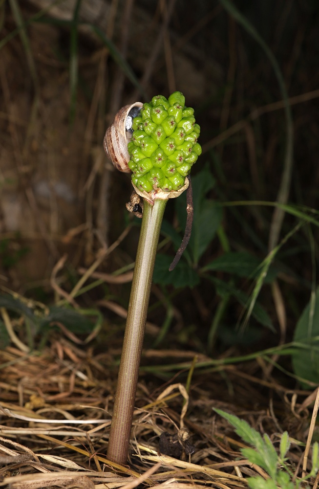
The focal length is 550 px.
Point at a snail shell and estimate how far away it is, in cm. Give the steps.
Location: (120, 136)
Edge pixels: (115, 167), (127, 105)
Apparent size = sqrt((127 - 115)**2 + (167 - 105)**2) = 63 px
Real size ~ 2.6 cm
Depth = focal length * real size / apparent size = 550 * 2.6 / 63 = 22.7 cm
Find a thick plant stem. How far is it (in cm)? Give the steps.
Location: (135, 332)
Edge pixels: (115, 461), (154, 201)
Apparent size = sqrt((154 - 115)**2 + (461 - 201)**2) = 263 px
Real size ~ 10.6 cm
Depth = focal length * real size / apparent size = 550 * 10.6 / 263 = 22.2 cm
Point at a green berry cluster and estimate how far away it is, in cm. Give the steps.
Location: (163, 144)
Edge pixels: (155, 189), (174, 92)
Apparent size = sqrt((174 - 155)**2 + (189 - 92)**2) = 99 px
Real size ~ 3.8 cm
Depth = focal length * real size / apparent size = 550 * 3.8 / 99 = 21.1 cm
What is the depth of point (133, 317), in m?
0.222
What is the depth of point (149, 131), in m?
0.211
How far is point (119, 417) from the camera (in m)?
0.223
